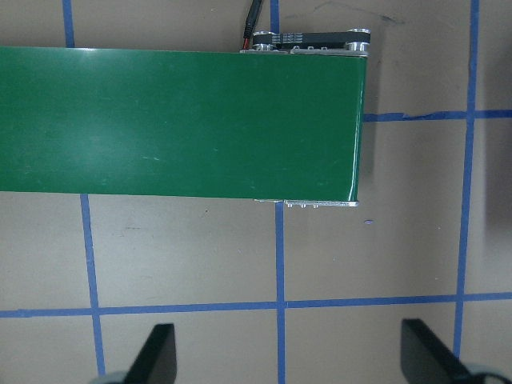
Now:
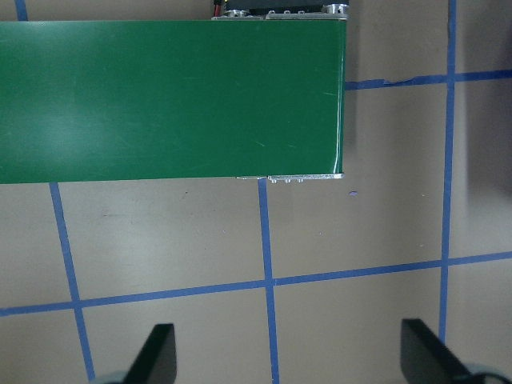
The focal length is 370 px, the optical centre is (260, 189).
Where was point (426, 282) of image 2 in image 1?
[439, 316]
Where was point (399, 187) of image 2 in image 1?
[415, 219]
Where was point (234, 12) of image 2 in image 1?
[261, 46]
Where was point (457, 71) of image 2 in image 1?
[477, 108]
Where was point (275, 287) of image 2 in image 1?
[287, 310]
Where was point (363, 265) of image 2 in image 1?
[376, 294]
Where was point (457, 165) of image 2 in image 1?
[475, 200]
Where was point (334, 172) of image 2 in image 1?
[349, 200]
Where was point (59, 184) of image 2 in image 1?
[89, 196]
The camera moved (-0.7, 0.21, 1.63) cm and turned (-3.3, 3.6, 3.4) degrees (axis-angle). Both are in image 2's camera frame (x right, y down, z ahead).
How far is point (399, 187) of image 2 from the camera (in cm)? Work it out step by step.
Match in image 1: (415, 219)
Lens distortion: small
Without the rotation = (415, 219) rotated by (3.3, -3.6, -3.4) degrees = (389, 189)
Parallax in x = 389 - 399 = -10 px
Pixels from centre = 389 - 260 = 129 px
Depth = (focal length * move right - pixels from centre * move ahead) / parallax = (370 * (-0.7) - 129 * 1.63) / (-10) = (-259 - 210.27) / (-10) = -469.27 / (-10) = 46.9 cm
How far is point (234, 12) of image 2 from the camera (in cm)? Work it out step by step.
Match in image 1: (261, 46)
Lens distortion: small
Without the rotation = (261, 46) rotated by (3.3, -3.6, -3.4) degrees = (228, 21)
Parallax in y = 21 - 12 = 9 px, too small to triangulate
Depth by eye: about 37.0 cm
